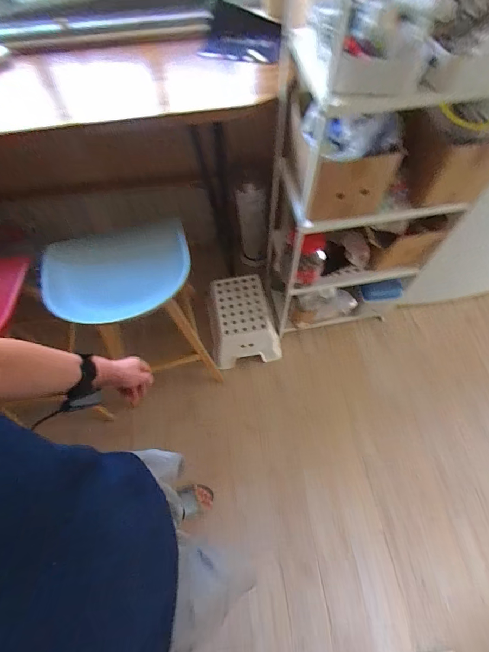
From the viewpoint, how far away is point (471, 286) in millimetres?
1804

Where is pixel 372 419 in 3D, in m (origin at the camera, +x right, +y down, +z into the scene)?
(0.634, 0.462, 1.666)

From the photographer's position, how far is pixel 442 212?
1083 mm

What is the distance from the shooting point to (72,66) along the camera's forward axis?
133.5 centimetres

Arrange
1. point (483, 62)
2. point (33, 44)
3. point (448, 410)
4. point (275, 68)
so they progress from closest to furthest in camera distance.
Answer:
point (483, 62) < point (275, 68) < point (33, 44) < point (448, 410)

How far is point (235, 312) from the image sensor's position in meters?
1.617

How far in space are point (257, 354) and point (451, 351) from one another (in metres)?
1.073

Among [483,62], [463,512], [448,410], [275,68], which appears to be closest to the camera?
[483,62]

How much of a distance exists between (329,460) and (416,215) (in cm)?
111.7

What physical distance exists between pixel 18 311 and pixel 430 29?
59.42 inches

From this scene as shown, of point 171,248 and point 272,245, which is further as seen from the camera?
point 272,245

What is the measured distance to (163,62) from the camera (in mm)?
1245

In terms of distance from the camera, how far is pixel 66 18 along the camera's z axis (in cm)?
123.5

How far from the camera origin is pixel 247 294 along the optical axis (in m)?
1.656

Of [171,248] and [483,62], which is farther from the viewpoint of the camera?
[171,248]

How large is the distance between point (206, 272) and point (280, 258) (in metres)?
0.636

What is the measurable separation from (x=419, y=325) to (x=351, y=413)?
23.80 inches

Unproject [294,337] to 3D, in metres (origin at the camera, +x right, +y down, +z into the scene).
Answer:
(0.253, 0.057, 1.710)

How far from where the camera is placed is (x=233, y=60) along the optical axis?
112.6 centimetres

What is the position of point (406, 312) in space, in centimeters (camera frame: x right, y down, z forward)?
(86.2, -7.3, 178.2)

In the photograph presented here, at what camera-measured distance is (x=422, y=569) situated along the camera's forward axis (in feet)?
4.381

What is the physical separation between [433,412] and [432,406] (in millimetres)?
30

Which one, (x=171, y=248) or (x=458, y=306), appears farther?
(x=458, y=306)
